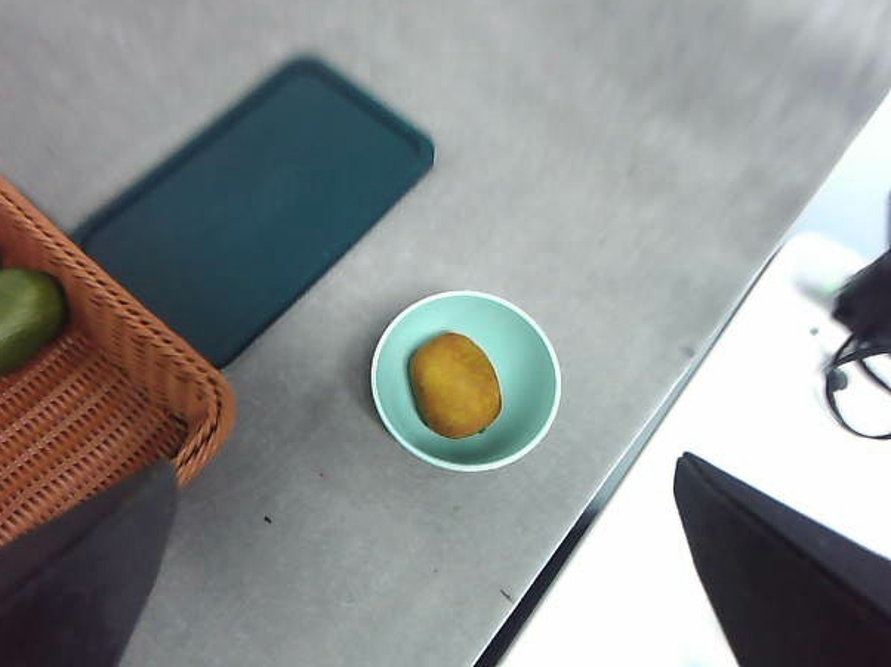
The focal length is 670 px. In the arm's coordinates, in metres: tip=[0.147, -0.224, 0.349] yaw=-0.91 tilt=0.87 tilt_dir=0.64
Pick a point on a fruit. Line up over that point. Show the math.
Fruit: pixel (455, 385)
Where the gripper would land: (420, 627)
Offset right in the image ≈ 0.022 m
Offset up in the image ≈ 0.139 m
Image right, in the arm's axes = (cos(yaw), sin(yaw)) = (cos(-0.91), sin(-0.91)) = (0.614, -0.790)
Image up, in the arm's axes = (-sin(yaw), cos(yaw)) = (0.790, 0.614)
Move = offset right × image right + offset up × image up = 0.022 × (0.614, -0.790) + 0.139 × (0.790, 0.614) = (0.123, 0.068) m
Goal = tip + move = (0.147, -0.224) + (0.123, 0.068) = (0.270, -0.156) m
Distance to move = √(0.123² + 0.068²) = 0.141 m
Already lined up (within 0.02 m)? 0.141 ≥ 0.02, so no
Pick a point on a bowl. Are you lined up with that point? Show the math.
Bowl: pixel (514, 342)
Where the gripper would land: (420, 627)
Offset right in the image ≈ 0.063 m
Offset up in the image ≈ 0.174 m
Image right, in the arm's axes = (cos(yaw), sin(yaw)) = (cos(-0.91), sin(-0.91)) = (0.614, -0.790)
Image up, in the arm's axes = (-sin(yaw), cos(yaw)) = (0.790, 0.614)
Move = offset right × image right + offset up × image up = 0.063 × (0.614, -0.790) + 0.174 × (0.790, 0.614) = (0.176, 0.057) m
Goal = tip + move = (0.147, -0.224) + (0.176, 0.057) = (0.323, -0.167) m
Distance to move = √(0.176² + 0.057²) = 0.185 m
Lined up (within 0.02 m)? 0.185 ≥ 0.02, so no
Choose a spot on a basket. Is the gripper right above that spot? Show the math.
Basket: pixel (119, 397)
Where the gripper would land: (420, 627)
Offset right in the image ≈ -0.203 m
Offset up in the image ≈ 0.139 m
Image right, in the arm's axes = (cos(yaw), sin(yaw)) = (cos(-0.91), sin(-0.91)) = (0.614, -0.790)
Image up, in the arm's axes = (-sin(yaw), cos(yaw)) = (0.790, 0.614)
Move = offset right × image right + offset up × image up = -0.203 × (0.614, -0.790) + 0.139 × (0.790, 0.614) = (-0.015, 0.246) m
Goal = tip + move = (0.147, -0.224) + (-0.015, 0.246) = (0.132, 0.022) m
Distance to move = √((-0.015)² + 0.246²) = 0.246 m
Lined up (within 0.02 m)? 0.246 ≥ 0.02, so no
